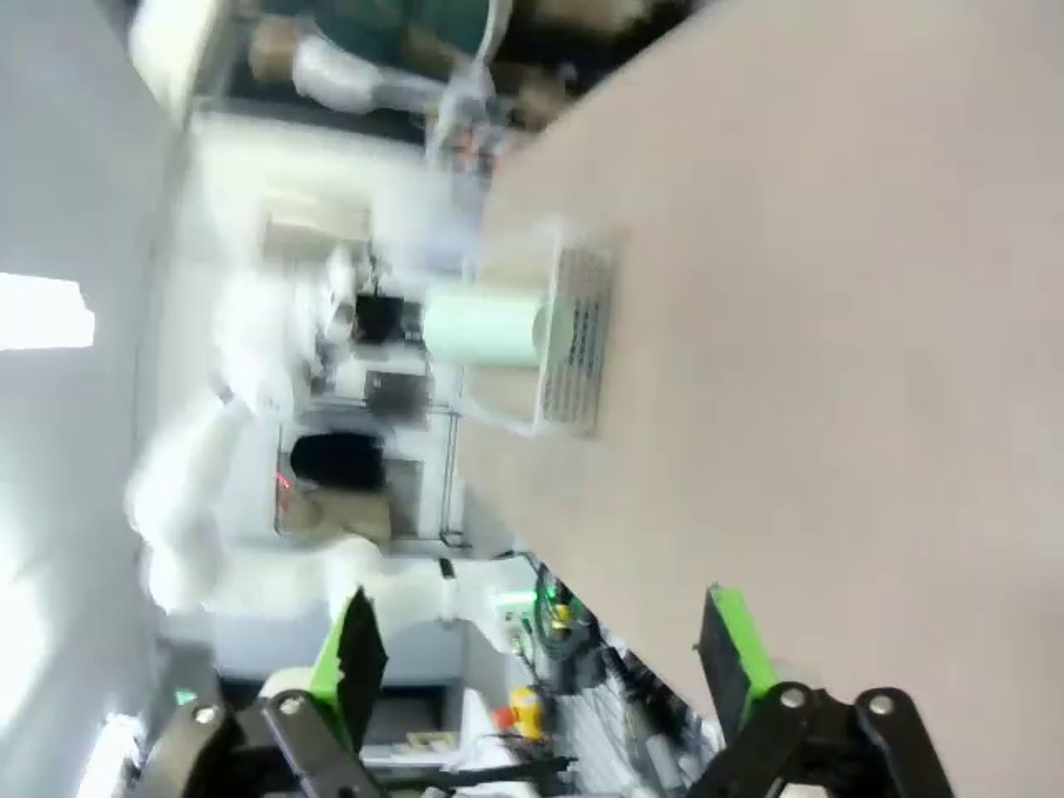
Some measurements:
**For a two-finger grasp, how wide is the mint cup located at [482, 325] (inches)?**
3.1 inches.

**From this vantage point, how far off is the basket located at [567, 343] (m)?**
0.590 metres.

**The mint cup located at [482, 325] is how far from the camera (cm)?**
61.4 centimetres.

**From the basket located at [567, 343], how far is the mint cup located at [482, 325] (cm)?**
9.1 centimetres.

